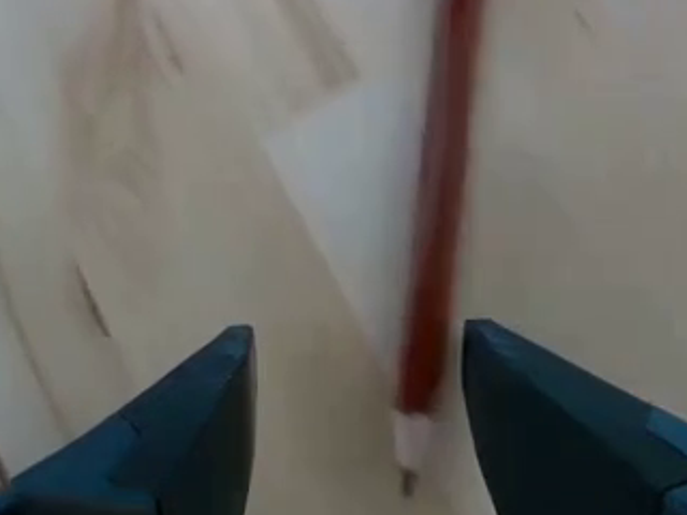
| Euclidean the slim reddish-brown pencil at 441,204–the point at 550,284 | 2.2 centimeters |
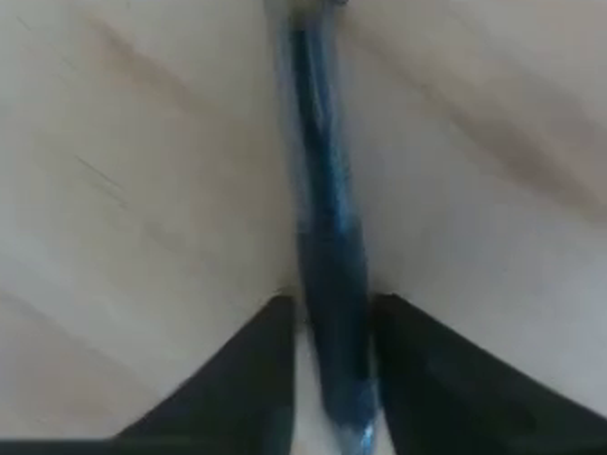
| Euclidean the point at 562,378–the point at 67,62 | 10.7 centimeters |
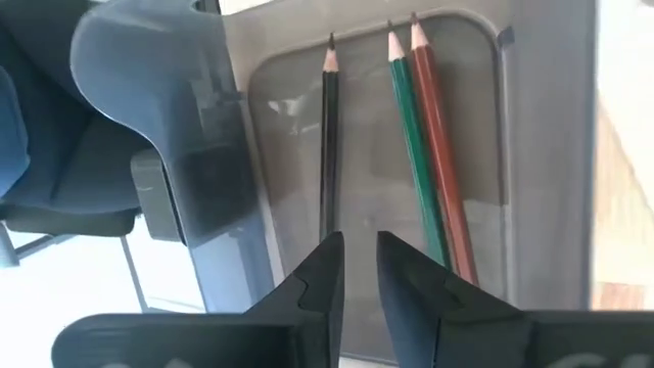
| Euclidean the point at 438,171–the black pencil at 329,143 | 5.0 centimeters |
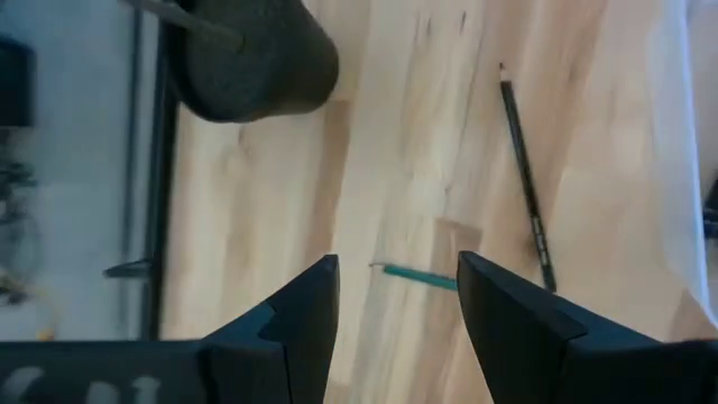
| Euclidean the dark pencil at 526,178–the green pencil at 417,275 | 12.1 centimeters |
